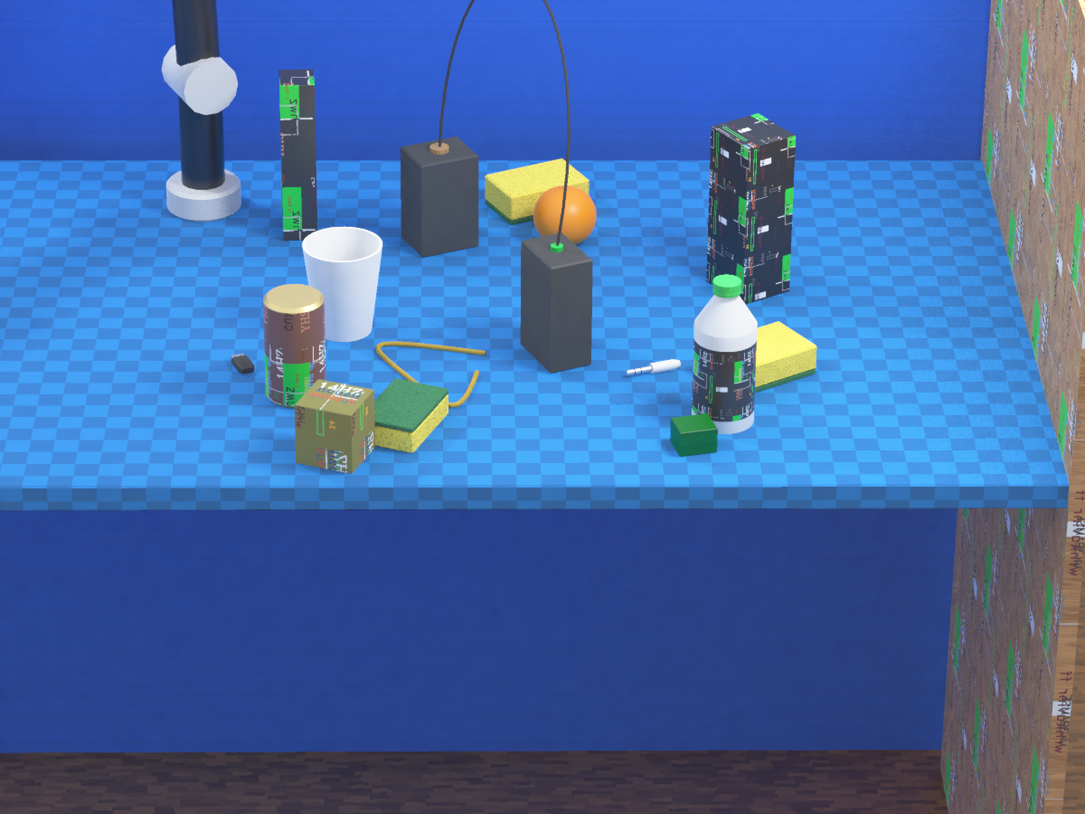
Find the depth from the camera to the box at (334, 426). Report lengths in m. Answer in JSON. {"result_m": 4.25}
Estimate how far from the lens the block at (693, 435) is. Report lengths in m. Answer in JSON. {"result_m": 4.30}
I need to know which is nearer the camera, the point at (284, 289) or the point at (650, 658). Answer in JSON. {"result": "point at (284, 289)"}
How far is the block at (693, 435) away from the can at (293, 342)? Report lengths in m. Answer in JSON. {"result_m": 0.44}
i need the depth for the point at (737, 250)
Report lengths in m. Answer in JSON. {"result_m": 4.60}
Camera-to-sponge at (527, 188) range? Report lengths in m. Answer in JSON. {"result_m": 4.80}
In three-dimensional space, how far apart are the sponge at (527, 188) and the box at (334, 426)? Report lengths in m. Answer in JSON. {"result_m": 0.65}
